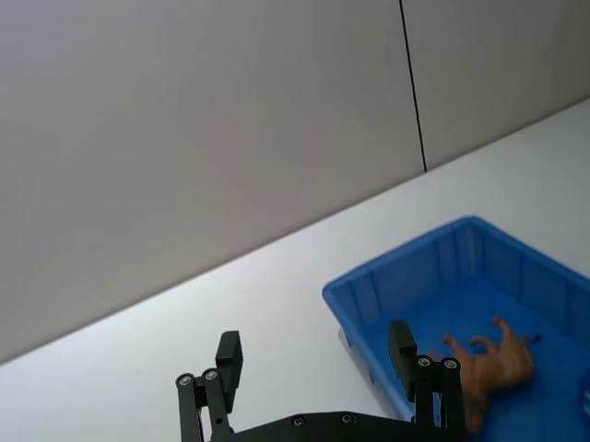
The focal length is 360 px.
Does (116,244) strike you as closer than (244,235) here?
Yes

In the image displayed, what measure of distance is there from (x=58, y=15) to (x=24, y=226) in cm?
25.2

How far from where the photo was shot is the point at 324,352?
36.8 centimetres

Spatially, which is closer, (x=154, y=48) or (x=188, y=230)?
(x=154, y=48)

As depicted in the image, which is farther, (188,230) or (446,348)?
(188,230)

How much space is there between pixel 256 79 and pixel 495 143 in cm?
42.4

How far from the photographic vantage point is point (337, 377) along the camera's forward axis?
34.1 cm

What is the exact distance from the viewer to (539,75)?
600mm

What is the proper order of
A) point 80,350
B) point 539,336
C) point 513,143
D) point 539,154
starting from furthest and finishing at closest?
1. point 513,143
2. point 539,154
3. point 80,350
4. point 539,336

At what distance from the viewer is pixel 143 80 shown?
0.433 m

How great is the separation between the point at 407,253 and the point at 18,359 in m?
0.523

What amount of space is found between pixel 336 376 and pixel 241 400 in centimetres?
9.5

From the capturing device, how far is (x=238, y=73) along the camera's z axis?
1.517 ft

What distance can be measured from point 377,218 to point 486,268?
0.623ft

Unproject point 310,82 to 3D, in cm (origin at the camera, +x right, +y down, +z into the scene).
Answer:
(1.9, -18.2, 49.4)

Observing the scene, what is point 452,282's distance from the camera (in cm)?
38.1

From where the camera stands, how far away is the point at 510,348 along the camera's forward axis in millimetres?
281

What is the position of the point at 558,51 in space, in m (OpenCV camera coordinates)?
(0.429, -0.270, 0.590)

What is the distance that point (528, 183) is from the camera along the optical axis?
1.628 ft

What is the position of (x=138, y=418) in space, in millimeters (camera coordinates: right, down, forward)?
(-158, 204, 360)

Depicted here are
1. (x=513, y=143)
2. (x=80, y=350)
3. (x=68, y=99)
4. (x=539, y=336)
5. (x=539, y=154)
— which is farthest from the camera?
(x=513, y=143)

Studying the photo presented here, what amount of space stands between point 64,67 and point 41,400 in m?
0.379

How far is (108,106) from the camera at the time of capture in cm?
43.2
